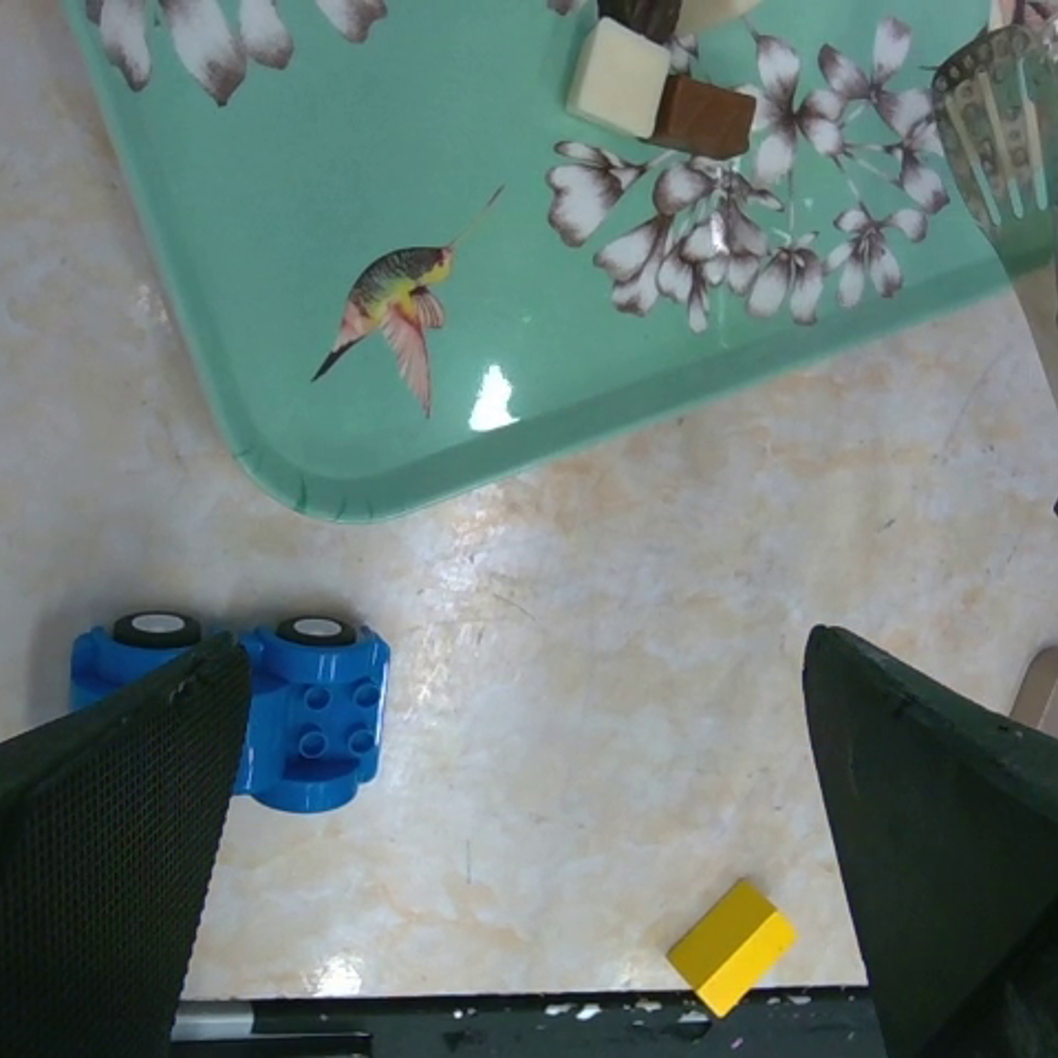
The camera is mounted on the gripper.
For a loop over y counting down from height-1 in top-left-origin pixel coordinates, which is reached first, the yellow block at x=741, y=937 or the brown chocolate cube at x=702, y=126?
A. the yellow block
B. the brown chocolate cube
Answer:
A
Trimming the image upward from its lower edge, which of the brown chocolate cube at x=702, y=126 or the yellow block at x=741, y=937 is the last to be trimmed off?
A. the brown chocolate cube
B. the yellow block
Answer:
A
